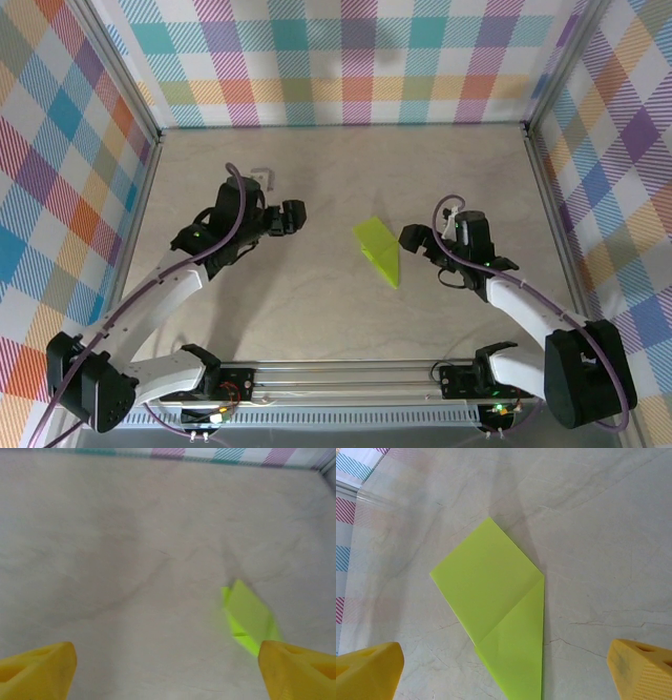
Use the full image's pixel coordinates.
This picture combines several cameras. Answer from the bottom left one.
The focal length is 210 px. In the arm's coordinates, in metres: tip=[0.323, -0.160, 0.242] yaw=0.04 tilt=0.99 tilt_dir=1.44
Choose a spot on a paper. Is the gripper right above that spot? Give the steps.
Paper: pixel (249, 616)
Going straight down, the gripper lands at: (126, 677)
Offset right in the image ≈ 0.196 m
Offset up in the image ≈ 0.091 m
Image right, in the arm's axes = (cos(yaw), sin(yaw)) = (cos(0.04), sin(0.04)) = (0.999, 0.040)
Image up, in the arm's axes = (-sin(yaw), cos(yaw)) = (-0.040, 0.999)
Move = offset right × image right + offset up × image up = 0.196 × (0.999, 0.040) + 0.091 × (-0.040, 0.999) = (0.192, 0.099) m
Goal = tip + move = (0.323, -0.160) + (0.192, 0.099) = (0.515, -0.061) m
Length of the move = √(0.192² + 0.099²) = 0.216 m
Lined up (within 0.02 m)? 0.216 ≥ 0.02, so no
